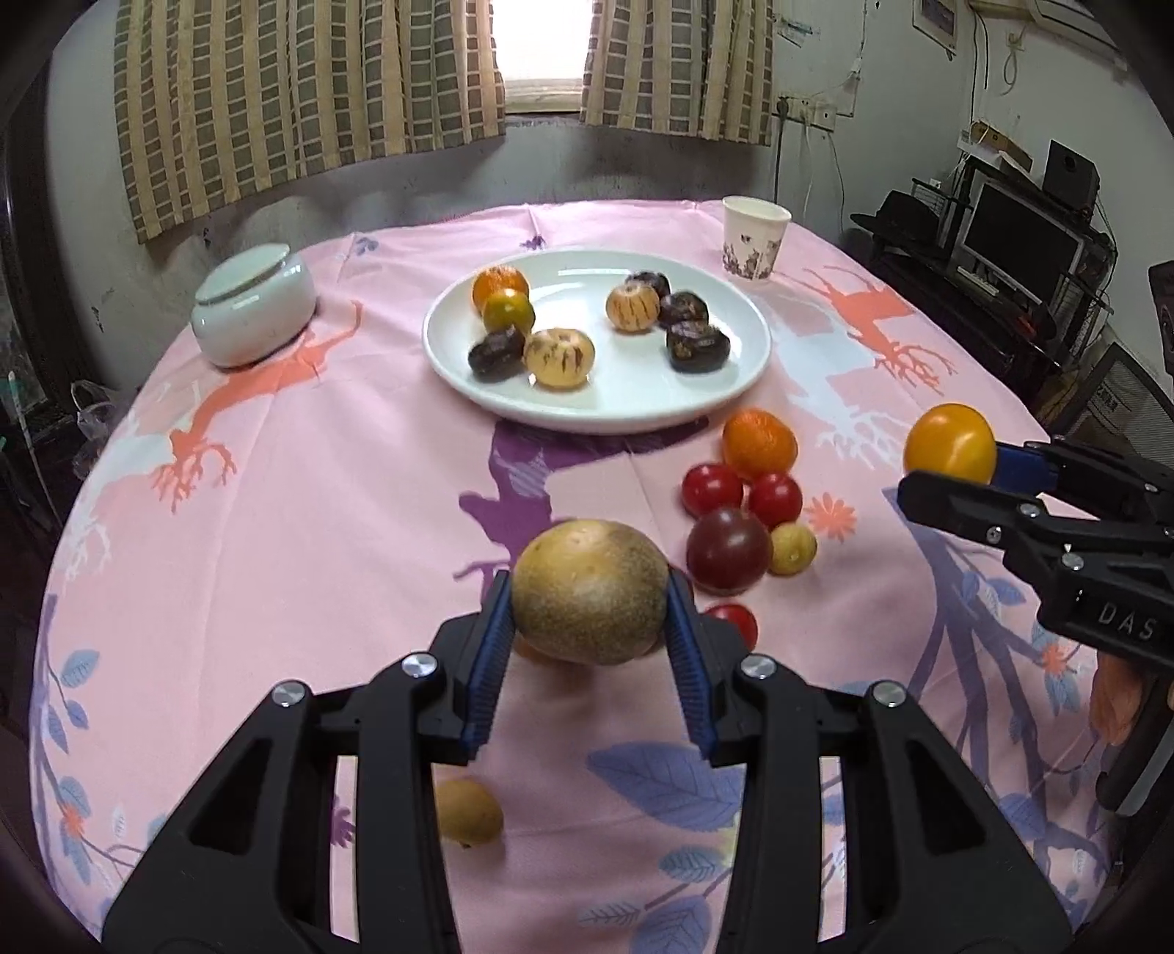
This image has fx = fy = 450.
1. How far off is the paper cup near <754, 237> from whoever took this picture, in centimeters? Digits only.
37.7
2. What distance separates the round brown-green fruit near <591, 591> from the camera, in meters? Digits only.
0.099
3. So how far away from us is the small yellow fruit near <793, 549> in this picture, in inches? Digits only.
7.7
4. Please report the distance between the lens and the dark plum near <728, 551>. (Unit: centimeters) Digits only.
18.4
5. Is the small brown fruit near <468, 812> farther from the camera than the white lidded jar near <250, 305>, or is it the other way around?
white lidded jar
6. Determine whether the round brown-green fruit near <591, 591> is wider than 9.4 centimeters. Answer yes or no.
no
